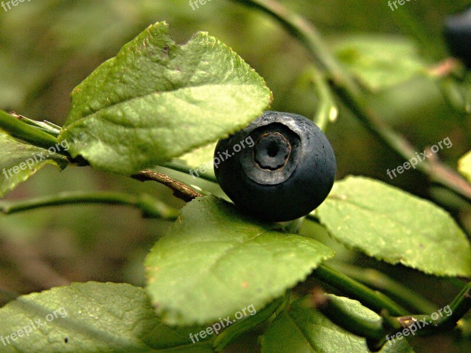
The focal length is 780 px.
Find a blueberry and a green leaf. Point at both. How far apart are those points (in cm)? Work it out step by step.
Blueberry: pixel (277, 166), depth ≈ 5.2 cm
Green leaf: pixel (161, 102), depth ≈ 4.9 cm
Difference across the image ≈ 0.8 cm
Depth difference = 5.2 - 4.9 = 0.3 cm
Total distance = sqrt(difference across the image^2 + depth difference^2) = sqrt(0.8^2 + 0.3^2) = 0.9 cm
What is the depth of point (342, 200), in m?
0.064
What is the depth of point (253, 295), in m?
0.044
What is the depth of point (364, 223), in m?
0.063
